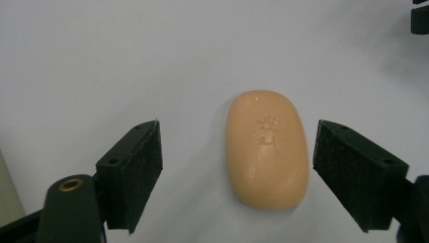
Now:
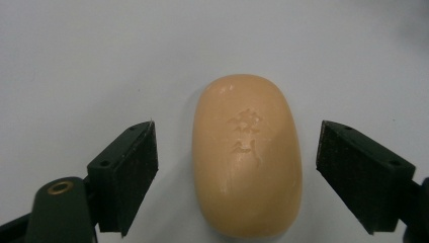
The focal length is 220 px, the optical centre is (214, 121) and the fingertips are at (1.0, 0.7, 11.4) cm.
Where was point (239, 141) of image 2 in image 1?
[263, 136]
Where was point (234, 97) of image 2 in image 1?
[259, 106]
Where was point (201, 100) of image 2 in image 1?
[233, 107]
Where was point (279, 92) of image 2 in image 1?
[292, 104]
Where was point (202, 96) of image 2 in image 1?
[233, 104]
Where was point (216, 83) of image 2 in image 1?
[244, 95]
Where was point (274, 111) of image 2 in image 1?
[288, 117]
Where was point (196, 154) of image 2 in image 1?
[230, 144]
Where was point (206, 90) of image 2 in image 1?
[237, 100]
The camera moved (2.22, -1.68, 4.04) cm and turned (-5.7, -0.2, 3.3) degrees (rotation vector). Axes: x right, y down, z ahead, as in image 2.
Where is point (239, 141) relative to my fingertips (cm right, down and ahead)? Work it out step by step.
Same point in image 1: (263, 136)
Lens distortion: small
With the camera's turn undone = (263, 136) rotated by (5.7, 0.2, -3.3) degrees = (264, 111)
Parallax in y = 111 - 141 = -30 px
Pixels from centre = 111 - 121 = -10 px
Depth = (focal length * move down - pixels from centre * move ahead) / parallax = (220 * (-1.68) - (-10) * 4.04) / (-30) = (-369.6 - (-40.4)) / (-30) = -329.2 / (-30) = 11.0 cm
Right of the camera = (x - centre x) * depth / focal length = (239 - 214) * 11.0 / 220 = 1.2 cm
Down from the camera = (y - centre y) * depth / focal length = (141 - 121) * 11.0 / 220 = 1.0 cm
From the fingertips = (right, down, depth) - fingertips = (1.2, 1.0, 11.0) - (1.0, 0.7, 11.4) = (0.2, 0.3, -0.4) cm
Between the fingers? yes
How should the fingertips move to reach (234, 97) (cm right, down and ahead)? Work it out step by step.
Same point in image 1: (259, 106)
Lens distortion: small
With the camera's turn undone = (259, 106) rotated by (5.7, 0.2, -3.3) degrees = (259, 81)
Parallax in x = 259 - 234 = 25 px
Pixels from centre = 259 - 214 = 45 px
Depth = (focal length * move right - pixels from centre * move ahead) / parallax = (220 * 2.22 - 45 * 4.04) / 25 = (488.4 - 181.8) / 25 = 306.6 / 25 = 12.3 cm
Right of the camera = (x - centre x) * depth / focal length = (234 - 214) * 12.3 / 220 = 1.1 cm
Down from the camera = (y - centre y) * depth / focal length = (97 - 121) * 12.3 / 220 = -1.3 cm
From the fingertips = (right, down, depth) - fingertips = (1.1, -1.3, 12.3) - (1.0, 0.7, 11.4) = (0.1, -2.0, 0.9) cm
Between the fingers? maybe
